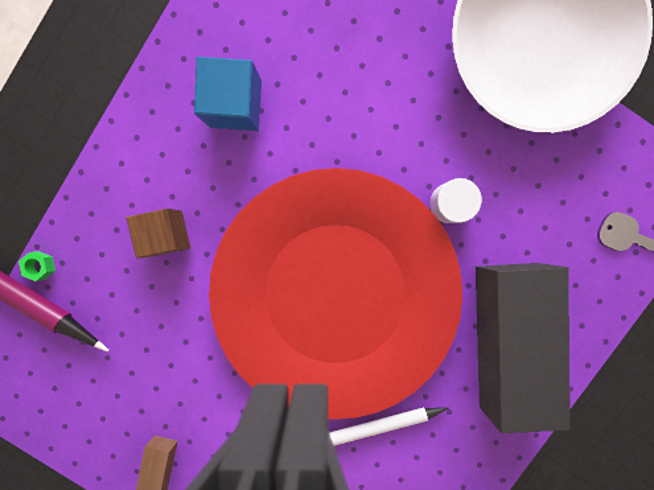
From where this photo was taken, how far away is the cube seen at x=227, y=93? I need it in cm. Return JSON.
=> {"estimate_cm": 27.2}
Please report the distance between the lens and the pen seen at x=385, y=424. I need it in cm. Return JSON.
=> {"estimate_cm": 30.2}
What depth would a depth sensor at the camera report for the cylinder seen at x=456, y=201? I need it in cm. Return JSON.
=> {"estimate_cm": 28.2}
